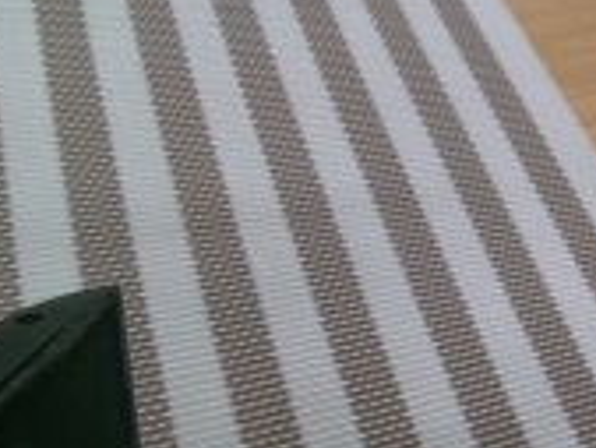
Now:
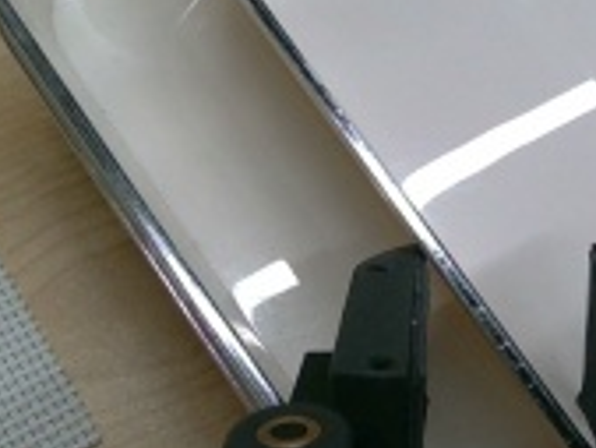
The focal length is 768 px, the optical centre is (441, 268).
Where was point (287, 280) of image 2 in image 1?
out of view
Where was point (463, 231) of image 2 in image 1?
out of view
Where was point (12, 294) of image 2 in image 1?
out of view
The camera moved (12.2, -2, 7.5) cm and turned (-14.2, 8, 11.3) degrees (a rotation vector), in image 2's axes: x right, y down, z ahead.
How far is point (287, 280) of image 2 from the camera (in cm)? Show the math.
In image 1: out of view, so can't triangulate
Estimated depth ≈ 11.1 cm
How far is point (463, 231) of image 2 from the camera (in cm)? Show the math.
In image 1: out of view, so can't triangulate
Estimated depth ≈ 13.2 cm
